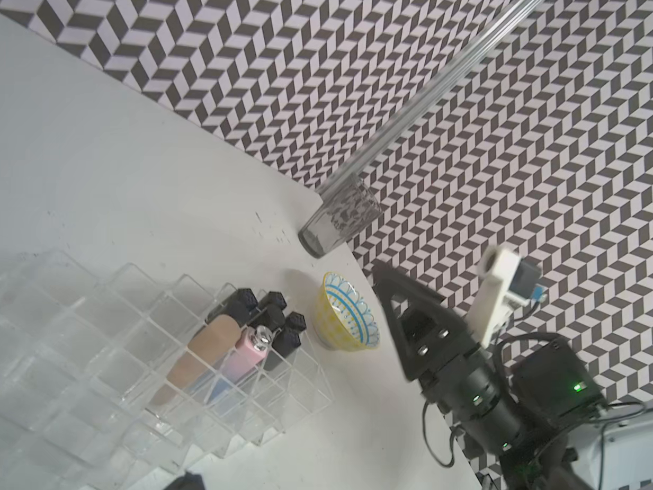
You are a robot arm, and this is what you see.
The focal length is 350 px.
from the fingertips, is the organizer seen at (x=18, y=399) under 45 cm away
Write 1 for yes and 0 for no.
1
